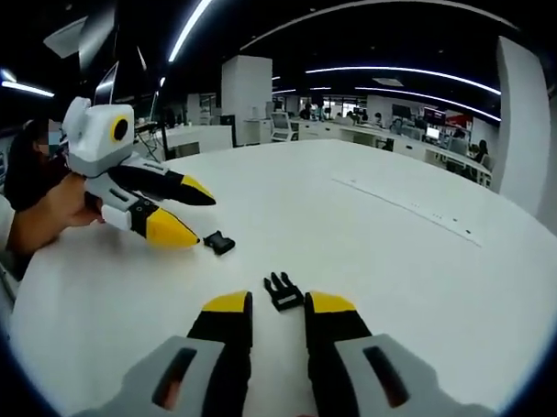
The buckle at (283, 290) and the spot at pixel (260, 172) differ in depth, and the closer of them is the buckle at (283, 290).
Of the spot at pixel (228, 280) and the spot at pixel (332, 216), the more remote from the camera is the spot at pixel (332, 216).
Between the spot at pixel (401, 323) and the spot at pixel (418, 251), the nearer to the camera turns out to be the spot at pixel (401, 323).
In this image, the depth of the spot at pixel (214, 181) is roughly 33.7 centimeters.
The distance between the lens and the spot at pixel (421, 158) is 146.0 centimeters.
